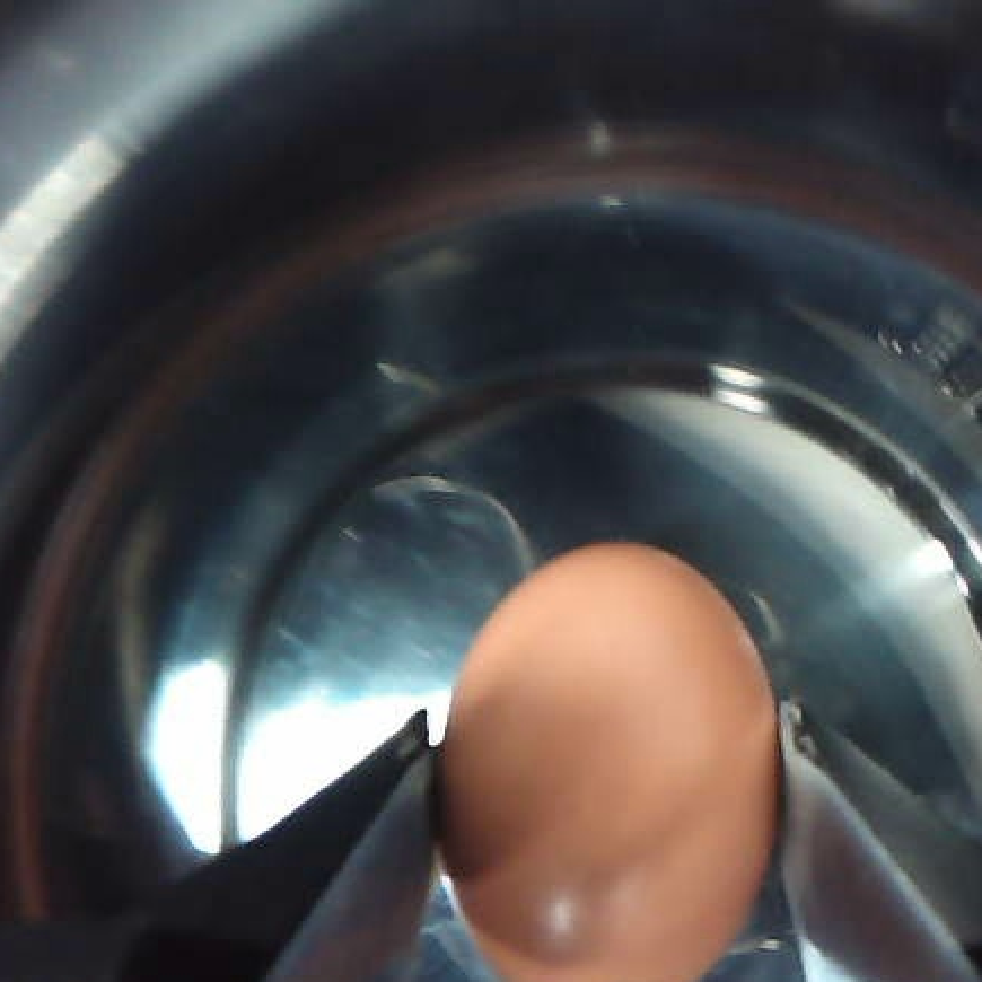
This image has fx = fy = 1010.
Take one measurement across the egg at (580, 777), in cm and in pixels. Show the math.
Real size ≈ 4.0 cm
Endpoints: (439, 777), (777, 777)
Size in pixels = 777 − 439 = 338 px
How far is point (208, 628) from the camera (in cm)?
17.1
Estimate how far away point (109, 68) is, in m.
0.11
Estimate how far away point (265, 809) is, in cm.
17.5
